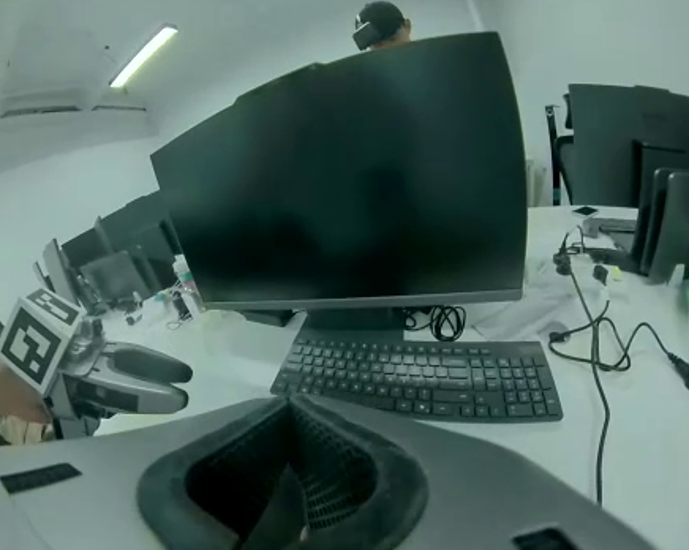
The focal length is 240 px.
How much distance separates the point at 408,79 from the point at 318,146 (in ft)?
0.418

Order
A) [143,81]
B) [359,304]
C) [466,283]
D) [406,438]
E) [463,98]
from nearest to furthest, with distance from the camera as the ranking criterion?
[406,438], [463,98], [466,283], [359,304], [143,81]

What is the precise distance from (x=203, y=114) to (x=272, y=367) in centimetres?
408.8

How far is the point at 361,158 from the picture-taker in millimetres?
268

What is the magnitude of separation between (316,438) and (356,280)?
26.6 centimetres

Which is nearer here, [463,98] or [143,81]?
[463,98]

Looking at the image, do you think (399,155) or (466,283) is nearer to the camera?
(399,155)

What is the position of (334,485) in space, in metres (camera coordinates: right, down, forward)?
(0.000, 0.074, 0.068)

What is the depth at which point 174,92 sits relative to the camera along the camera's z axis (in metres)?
2.640

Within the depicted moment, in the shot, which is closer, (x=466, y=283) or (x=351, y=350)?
(x=466, y=283)

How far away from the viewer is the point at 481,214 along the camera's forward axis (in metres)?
0.269

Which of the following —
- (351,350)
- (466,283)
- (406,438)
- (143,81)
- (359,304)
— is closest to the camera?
(406,438)

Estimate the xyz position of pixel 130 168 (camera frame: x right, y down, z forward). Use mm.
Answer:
(-3321, -1776, 2671)

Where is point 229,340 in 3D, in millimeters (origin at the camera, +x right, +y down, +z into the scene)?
(-270, 160, 516)

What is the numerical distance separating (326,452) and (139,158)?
4.749m

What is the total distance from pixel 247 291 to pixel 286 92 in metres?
0.309

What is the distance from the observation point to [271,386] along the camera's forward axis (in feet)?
1.258

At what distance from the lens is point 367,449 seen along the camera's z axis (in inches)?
2.38

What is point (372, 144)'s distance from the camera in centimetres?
26.0

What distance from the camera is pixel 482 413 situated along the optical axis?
0.892 feet

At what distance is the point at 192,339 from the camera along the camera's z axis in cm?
54.1

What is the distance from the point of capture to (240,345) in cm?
49.7

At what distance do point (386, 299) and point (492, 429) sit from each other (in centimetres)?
22.3
